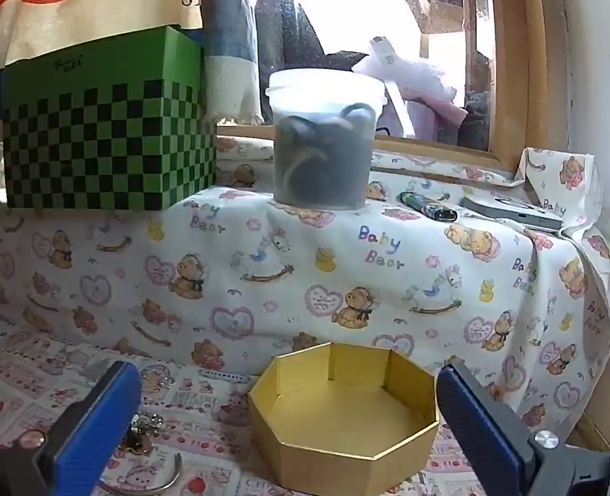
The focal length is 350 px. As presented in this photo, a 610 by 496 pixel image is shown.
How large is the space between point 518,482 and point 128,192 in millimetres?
260

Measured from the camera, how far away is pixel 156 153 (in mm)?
215

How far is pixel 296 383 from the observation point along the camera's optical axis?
26.2cm

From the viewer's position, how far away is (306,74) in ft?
0.754

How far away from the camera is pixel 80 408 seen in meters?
0.070

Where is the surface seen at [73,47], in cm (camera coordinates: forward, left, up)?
(18.8, 17.1, 15.4)

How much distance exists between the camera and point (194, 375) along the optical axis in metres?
0.269

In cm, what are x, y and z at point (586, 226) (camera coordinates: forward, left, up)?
(24.2, -25.8, 2.3)

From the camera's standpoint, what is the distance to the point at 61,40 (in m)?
0.280

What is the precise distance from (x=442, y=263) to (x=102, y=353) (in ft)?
0.997

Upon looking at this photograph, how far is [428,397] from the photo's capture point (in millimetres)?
218

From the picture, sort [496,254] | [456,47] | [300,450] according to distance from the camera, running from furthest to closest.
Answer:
[456,47] → [496,254] → [300,450]

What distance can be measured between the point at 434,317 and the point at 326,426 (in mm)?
117

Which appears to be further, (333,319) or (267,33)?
(267,33)

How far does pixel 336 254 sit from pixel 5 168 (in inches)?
11.76

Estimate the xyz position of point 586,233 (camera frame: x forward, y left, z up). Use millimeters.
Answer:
(237, -252, 16)

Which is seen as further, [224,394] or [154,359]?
[154,359]

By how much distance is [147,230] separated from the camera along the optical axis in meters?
0.253

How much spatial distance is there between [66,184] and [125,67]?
102 mm

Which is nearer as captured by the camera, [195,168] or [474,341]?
[474,341]

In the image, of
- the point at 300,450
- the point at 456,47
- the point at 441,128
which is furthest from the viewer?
the point at 456,47

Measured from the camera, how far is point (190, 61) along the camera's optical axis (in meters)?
0.233

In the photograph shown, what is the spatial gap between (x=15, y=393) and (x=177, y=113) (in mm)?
261
